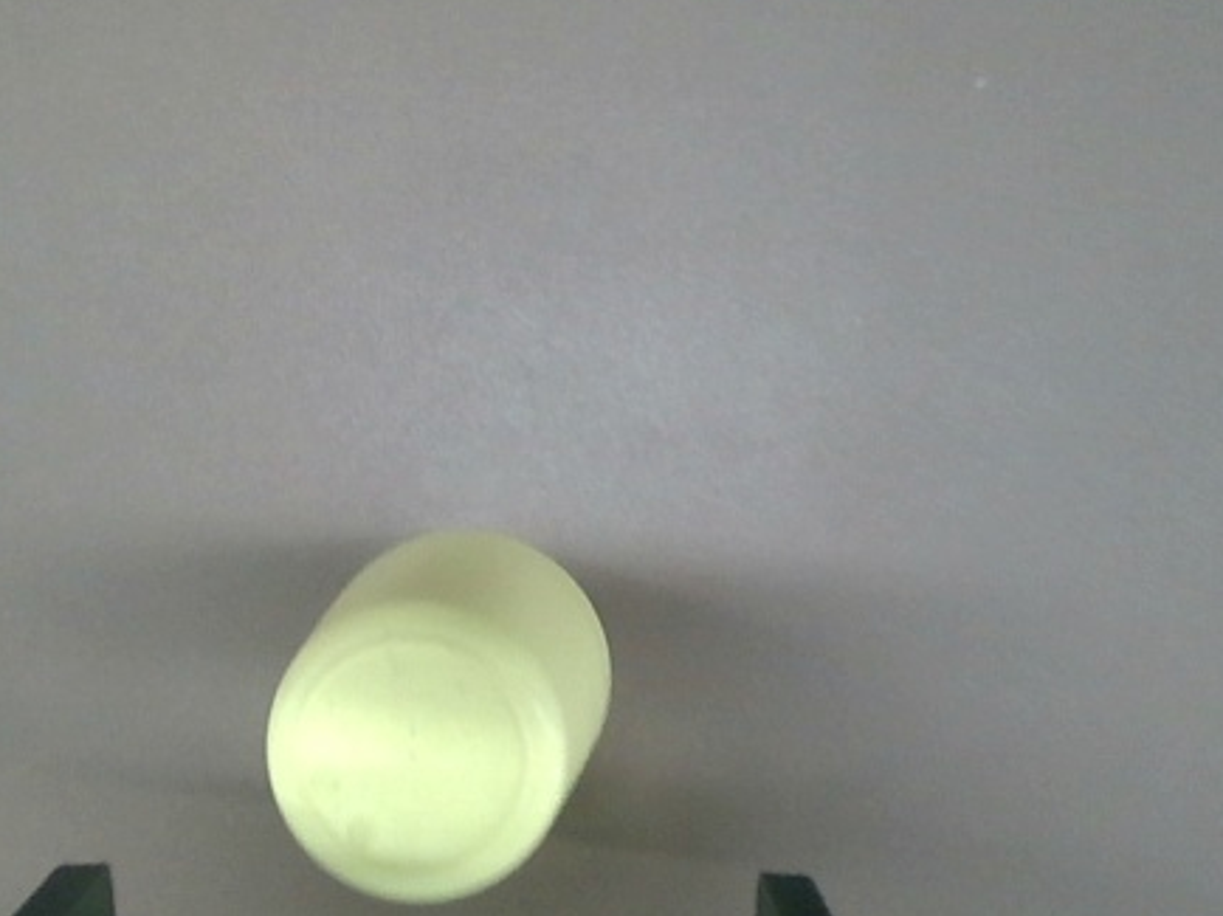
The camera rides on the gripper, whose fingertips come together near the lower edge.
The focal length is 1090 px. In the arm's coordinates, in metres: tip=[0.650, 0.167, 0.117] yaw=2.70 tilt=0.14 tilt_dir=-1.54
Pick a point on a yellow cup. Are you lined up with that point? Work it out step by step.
Yellow cup: at (443, 697)
Spot straight below the gripper: (469, 831)
Gap right in the image ≈ -0.004 m
Gap up in the image ≈ 0.025 m
Image right, in the arm's axes = (cos(yaw), sin(yaw)) = (cos(2.70), sin(2.70)) = (-0.904, 0.427)
Image up, in the arm's axes = (-sin(yaw), cos(yaw)) = (-0.427, -0.904)
Move = gap right × image right + gap up × image up = -0.004 × (-0.904, 0.427) + 0.025 × (-0.427, -0.904) = (-0.007, -0.024) m
New position = tip + move = (0.650, 0.167) + (-0.007, -0.024) = (0.643, 0.143) m
Length of the move = √((-0.007)² + (-0.024)²) = 0.025 m
Lined up (within 0.02 m)? 0.025 ≥ 0.02, so no
